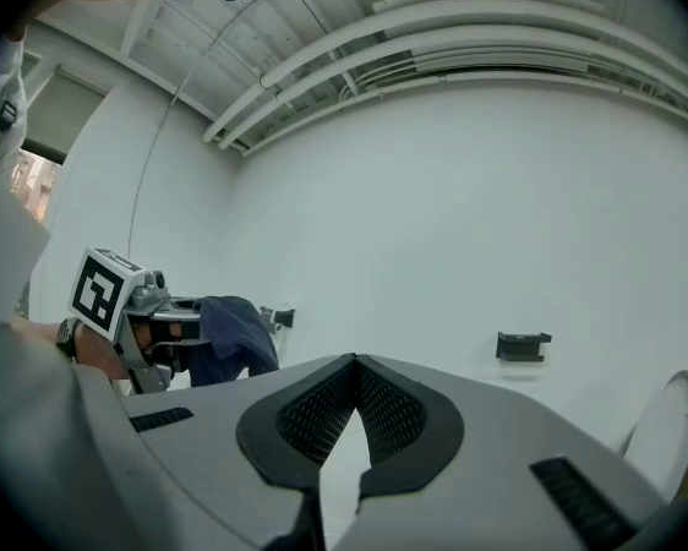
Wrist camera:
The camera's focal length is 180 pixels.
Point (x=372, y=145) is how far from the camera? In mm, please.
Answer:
923 mm
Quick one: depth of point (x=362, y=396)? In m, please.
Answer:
0.098 m
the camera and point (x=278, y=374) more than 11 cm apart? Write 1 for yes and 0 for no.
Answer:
0
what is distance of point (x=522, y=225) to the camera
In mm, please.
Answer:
518 mm
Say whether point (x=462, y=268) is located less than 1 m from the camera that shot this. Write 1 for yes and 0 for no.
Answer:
1
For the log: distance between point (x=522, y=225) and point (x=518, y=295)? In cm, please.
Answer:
27.5 cm
